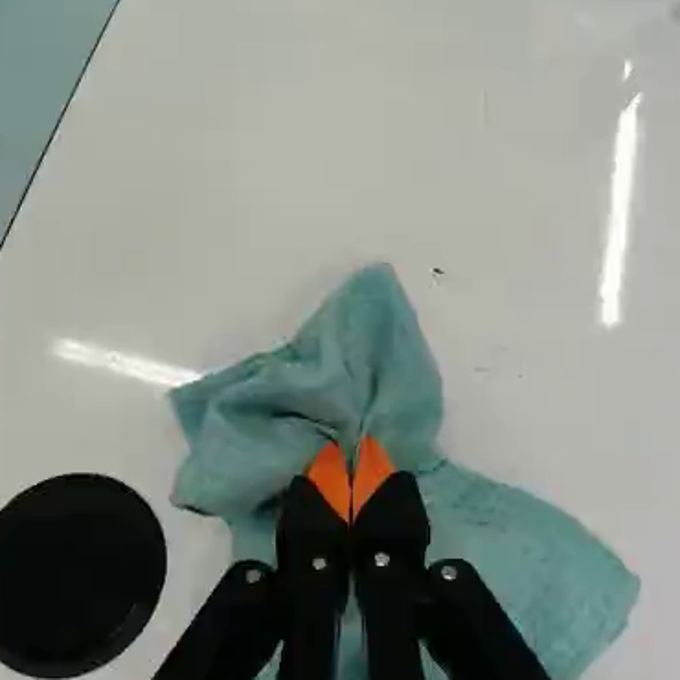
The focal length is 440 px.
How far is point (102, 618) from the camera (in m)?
0.20
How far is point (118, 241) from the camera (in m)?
0.25
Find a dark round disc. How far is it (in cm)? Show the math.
Location: (70, 559)
Opposite edges: (2, 510), (132, 640)
Size in the image = √((132 - 2)² + (640 - 510)²) = 184 px
Actual size ≈ 8.9 cm
Depth = focal length · actual size / size in the image = 440 · 8.9 / 184 = 21.3 cm
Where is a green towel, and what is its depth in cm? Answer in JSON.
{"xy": [357, 375], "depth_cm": 21.4}
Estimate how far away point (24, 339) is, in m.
0.23
